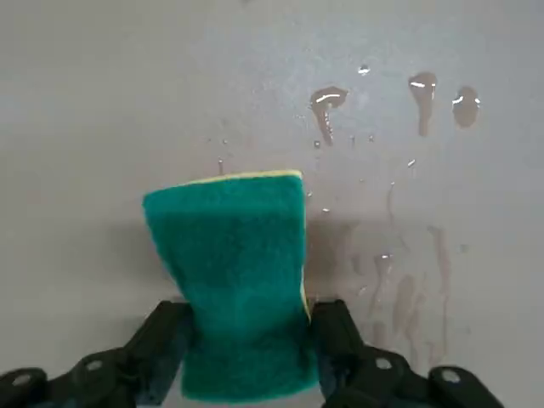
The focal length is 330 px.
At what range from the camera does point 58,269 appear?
0.177 metres

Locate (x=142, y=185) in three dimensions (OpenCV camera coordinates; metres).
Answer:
(-0.068, -0.011, 0.169)

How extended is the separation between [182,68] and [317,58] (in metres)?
0.066

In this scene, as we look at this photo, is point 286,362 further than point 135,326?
No

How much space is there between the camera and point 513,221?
0.525 ft

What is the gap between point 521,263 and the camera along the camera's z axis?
162mm

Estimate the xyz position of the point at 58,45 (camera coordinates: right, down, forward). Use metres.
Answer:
(-0.108, -0.081, 0.163)

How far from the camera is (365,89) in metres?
0.157

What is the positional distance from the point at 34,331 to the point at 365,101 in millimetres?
216

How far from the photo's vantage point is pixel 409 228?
0.536ft

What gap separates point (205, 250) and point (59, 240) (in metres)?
0.096

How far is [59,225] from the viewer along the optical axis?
6.85 inches

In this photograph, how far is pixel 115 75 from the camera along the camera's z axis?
163mm

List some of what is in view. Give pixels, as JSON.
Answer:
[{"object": "sponge", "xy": [238, 281]}]

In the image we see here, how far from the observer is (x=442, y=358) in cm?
17.1

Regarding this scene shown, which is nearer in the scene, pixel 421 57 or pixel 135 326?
pixel 421 57

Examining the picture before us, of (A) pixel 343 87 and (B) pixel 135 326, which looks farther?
(B) pixel 135 326

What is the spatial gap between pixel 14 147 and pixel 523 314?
0.276 m
